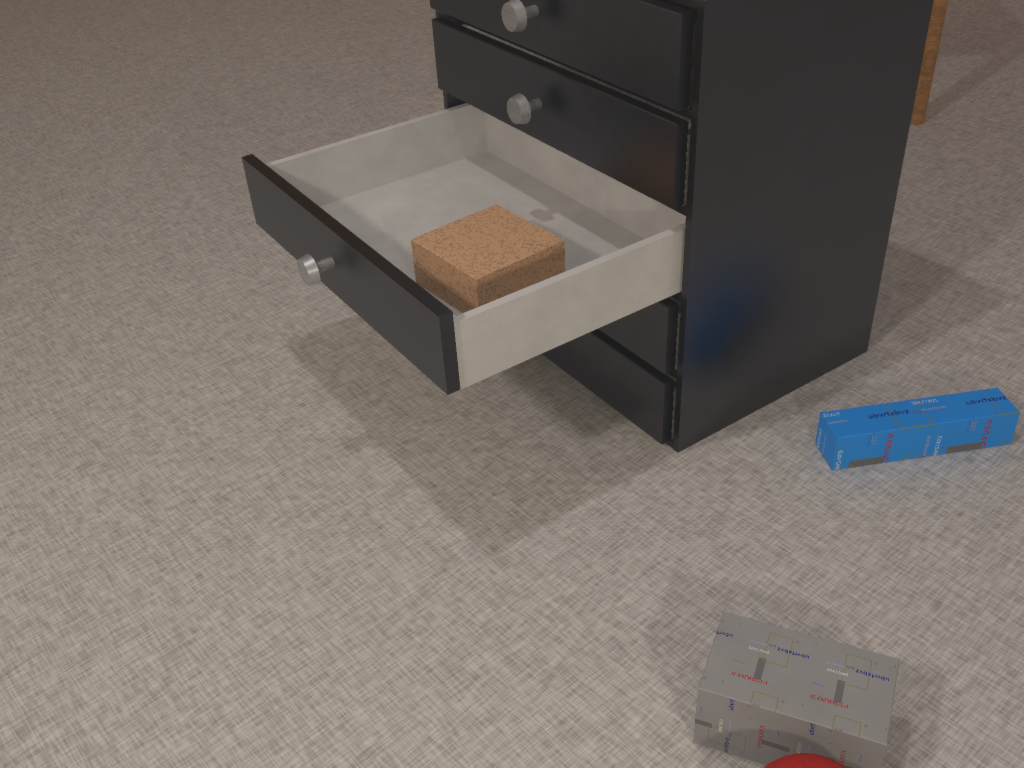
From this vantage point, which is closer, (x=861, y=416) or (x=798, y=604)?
(x=798, y=604)

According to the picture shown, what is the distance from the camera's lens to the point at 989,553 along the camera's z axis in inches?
34.21

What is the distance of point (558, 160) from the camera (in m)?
1.04

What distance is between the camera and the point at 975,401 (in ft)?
3.18

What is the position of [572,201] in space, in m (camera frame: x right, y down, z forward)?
(0.062, -0.187, 1.045)

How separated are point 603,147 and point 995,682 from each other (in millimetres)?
529

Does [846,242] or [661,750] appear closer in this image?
[661,750]

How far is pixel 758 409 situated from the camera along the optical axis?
1042mm

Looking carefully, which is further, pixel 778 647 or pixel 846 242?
pixel 846 242

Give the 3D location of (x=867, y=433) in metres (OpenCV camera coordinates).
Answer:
(0.328, 0.046, 0.941)

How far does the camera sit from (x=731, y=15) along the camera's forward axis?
29.97 inches

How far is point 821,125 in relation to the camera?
0.88 m

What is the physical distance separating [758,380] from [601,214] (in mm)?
228

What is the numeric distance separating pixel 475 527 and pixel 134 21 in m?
1.81

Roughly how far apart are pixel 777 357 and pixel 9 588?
0.74 m

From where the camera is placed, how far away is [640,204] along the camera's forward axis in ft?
3.15

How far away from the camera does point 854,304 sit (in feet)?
3.46
